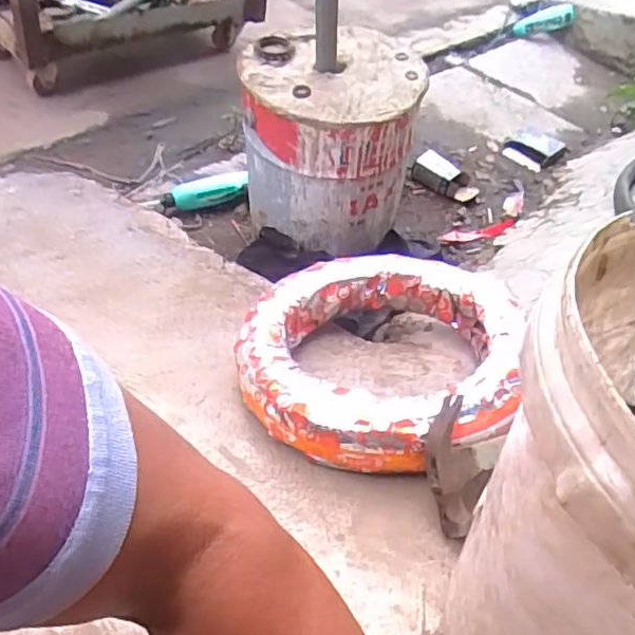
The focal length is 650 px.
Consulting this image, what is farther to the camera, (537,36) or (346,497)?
(537,36)

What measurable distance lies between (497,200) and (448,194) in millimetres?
144

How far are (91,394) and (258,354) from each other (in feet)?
1.62

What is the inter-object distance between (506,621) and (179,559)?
257mm

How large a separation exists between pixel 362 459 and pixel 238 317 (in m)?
0.33

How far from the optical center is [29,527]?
0.673ft

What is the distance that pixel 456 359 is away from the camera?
0.83 m

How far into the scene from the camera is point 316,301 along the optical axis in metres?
0.85

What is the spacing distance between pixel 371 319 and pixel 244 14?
1222 millimetres

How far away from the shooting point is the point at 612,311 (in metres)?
0.46

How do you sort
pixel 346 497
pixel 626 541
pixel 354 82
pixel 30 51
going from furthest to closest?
pixel 30 51, pixel 354 82, pixel 346 497, pixel 626 541

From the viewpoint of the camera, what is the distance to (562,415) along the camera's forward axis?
308 mm

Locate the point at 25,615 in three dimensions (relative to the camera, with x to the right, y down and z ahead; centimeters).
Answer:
(-10.1, 10.3, 22.1)

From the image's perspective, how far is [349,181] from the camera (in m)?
1.02

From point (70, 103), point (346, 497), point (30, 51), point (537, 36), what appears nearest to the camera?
point (346, 497)

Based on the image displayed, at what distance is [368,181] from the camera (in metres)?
1.04

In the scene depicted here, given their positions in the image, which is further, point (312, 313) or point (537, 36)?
point (537, 36)

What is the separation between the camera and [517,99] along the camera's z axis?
208.1cm

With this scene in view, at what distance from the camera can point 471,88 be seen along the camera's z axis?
2.02 meters

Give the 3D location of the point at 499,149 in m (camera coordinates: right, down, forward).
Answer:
(0.489, -0.452, 1.756)

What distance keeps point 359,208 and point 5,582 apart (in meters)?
0.92

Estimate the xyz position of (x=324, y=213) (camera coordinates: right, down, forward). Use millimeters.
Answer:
(12, -170, 1070)

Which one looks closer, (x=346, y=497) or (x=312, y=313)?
(x=346, y=497)
